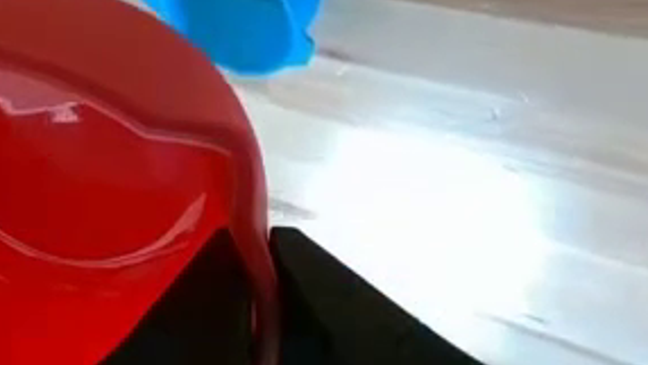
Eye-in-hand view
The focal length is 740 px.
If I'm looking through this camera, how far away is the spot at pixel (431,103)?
37.0 cm
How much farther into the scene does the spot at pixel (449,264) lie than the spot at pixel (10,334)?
33.8 cm
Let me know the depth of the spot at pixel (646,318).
41.9 cm
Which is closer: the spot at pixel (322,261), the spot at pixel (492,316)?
The spot at pixel (322,261)
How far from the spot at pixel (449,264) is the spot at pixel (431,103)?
12.8 cm
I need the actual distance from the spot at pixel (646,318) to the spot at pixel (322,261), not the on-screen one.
36.8 cm
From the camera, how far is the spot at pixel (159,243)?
13.3 cm
